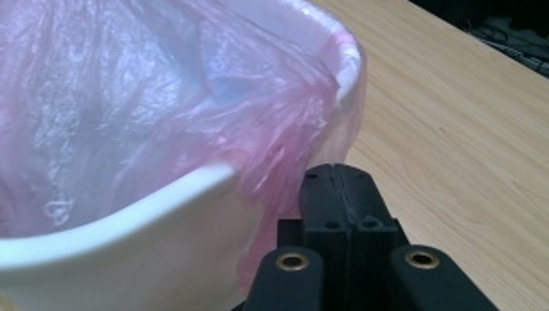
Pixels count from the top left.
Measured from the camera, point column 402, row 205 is 0.28 meters away.
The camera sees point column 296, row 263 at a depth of 0.07 meters.
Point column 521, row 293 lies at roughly 0.24 meters from the camera.
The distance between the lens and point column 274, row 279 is 0.06 meters.
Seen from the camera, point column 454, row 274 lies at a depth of 0.06 meters.
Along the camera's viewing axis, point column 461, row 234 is 0.27 meters out.
